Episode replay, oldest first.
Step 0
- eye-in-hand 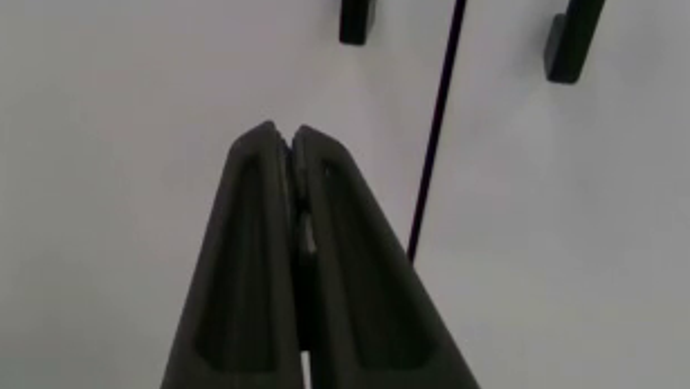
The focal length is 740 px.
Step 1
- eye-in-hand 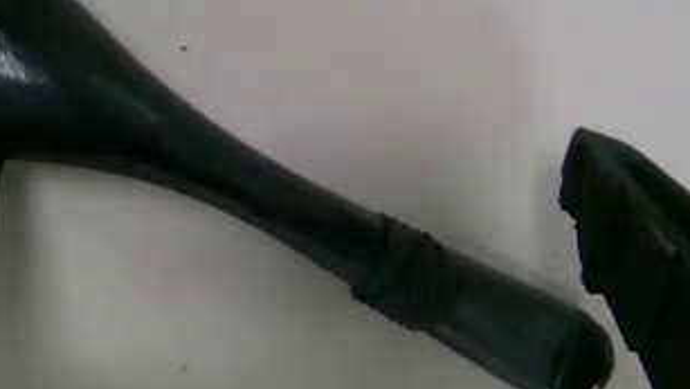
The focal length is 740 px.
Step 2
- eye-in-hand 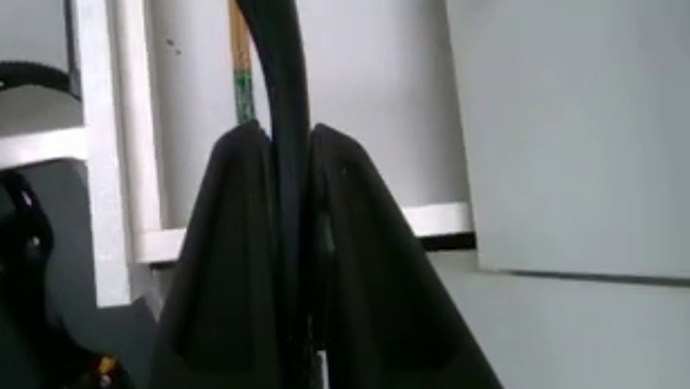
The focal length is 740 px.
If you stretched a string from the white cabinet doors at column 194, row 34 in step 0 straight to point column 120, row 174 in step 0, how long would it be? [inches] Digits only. 4.1
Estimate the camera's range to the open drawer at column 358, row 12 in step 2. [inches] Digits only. 21.1
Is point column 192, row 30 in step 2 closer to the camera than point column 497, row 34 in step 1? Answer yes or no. No
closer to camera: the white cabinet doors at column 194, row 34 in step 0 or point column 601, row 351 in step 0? white cabinet doors at column 194, row 34 in step 0
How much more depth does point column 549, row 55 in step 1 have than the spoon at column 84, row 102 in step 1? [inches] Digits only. 1.3
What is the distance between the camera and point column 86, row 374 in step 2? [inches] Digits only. 29.0
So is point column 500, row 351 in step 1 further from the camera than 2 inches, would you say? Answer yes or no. Yes
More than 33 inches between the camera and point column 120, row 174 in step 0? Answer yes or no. No
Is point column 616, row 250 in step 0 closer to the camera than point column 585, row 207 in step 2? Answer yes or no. No
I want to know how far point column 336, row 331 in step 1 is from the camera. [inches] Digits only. 4.6
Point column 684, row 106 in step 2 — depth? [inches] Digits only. 8.3
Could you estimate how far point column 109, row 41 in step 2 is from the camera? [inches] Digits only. 14.3
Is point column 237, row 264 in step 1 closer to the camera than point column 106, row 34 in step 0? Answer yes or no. Yes
